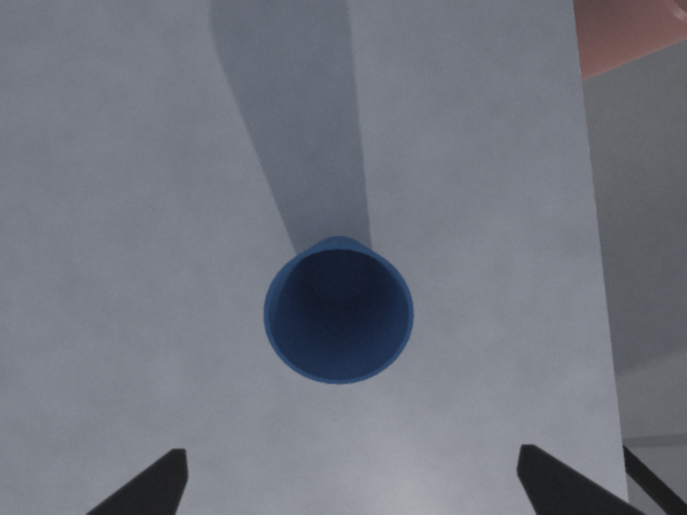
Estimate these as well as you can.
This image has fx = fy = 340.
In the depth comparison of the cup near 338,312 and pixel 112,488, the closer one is the cup near 338,312.
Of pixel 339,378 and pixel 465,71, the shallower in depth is pixel 339,378.
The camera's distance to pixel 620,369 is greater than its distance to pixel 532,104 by 37.1 inches.
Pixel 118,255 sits 11.6 inches from the camera.
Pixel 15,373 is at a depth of 12.5 inches.
